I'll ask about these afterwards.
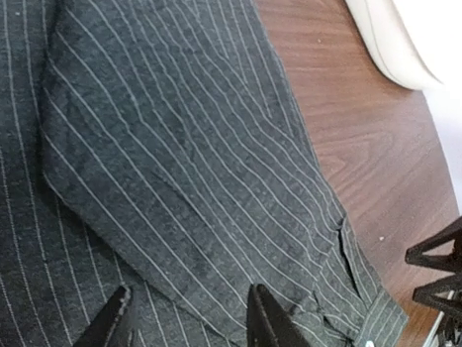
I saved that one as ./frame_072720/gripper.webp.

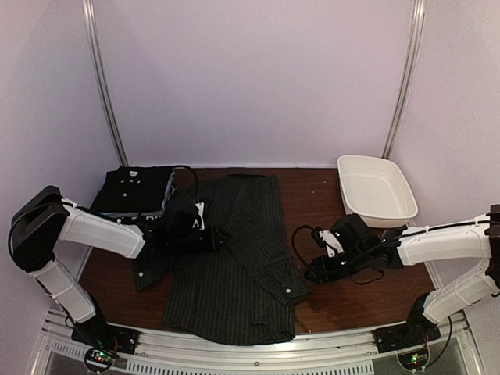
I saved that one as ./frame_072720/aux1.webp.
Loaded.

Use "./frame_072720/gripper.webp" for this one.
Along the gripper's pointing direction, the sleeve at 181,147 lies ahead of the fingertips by 10 cm.
